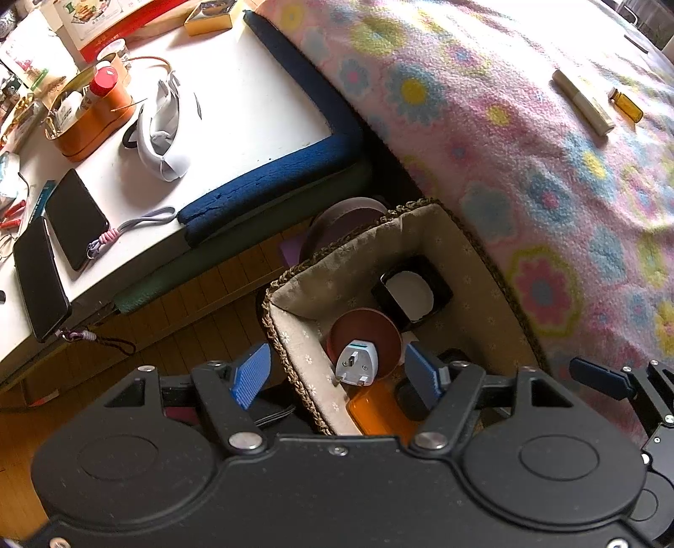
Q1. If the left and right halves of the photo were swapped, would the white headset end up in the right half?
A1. yes

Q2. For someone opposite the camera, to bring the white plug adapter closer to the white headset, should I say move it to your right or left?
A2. right

